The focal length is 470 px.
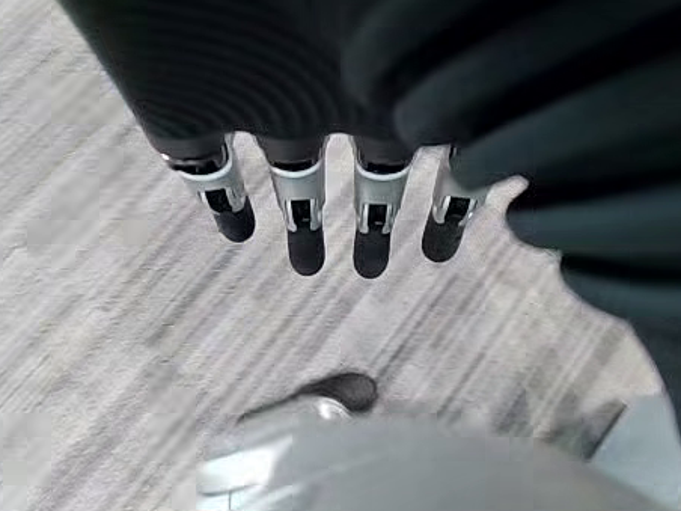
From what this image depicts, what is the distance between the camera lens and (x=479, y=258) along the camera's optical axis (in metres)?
0.631

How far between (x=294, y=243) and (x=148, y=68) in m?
0.112

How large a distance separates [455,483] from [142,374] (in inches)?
18.17

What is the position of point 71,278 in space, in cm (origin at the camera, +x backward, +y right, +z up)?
(-55.9, -31.3, -2.8)

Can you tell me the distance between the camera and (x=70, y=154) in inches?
23.19

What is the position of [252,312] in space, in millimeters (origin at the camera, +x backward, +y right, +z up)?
(-575, -108, -71)

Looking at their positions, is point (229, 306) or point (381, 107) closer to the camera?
point (381, 107)

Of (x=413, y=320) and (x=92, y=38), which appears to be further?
(x=413, y=320)

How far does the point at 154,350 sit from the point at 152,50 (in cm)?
53.0

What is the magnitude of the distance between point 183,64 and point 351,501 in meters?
0.174

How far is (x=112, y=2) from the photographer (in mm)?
72

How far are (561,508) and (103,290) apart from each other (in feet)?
1.768

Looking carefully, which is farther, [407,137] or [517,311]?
[517,311]

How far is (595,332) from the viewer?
645mm

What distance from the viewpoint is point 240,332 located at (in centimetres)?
56.9

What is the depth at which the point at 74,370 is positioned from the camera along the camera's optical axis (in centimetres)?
53.8

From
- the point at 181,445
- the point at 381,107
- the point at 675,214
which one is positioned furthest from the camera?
the point at 181,445

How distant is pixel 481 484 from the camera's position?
18.1 centimetres

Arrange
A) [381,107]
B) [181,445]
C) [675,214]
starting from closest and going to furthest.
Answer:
[675,214], [381,107], [181,445]

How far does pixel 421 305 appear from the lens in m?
0.604

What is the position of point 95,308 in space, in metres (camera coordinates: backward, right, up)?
(-0.556, -0.286, -0.063)

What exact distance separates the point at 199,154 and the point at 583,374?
0.659 m

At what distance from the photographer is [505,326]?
62.0 centimetres
